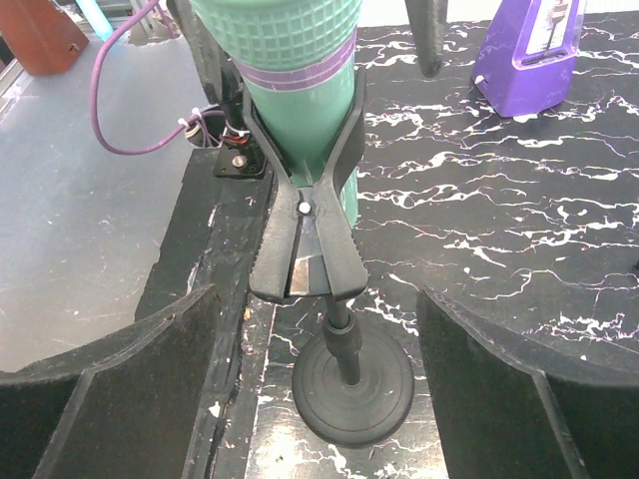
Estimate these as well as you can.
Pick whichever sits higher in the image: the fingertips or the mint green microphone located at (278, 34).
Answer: the mint green microphone located at (278, 34)
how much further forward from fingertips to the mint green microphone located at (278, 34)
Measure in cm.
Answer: 0.9 cm
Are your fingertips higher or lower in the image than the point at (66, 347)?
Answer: higher
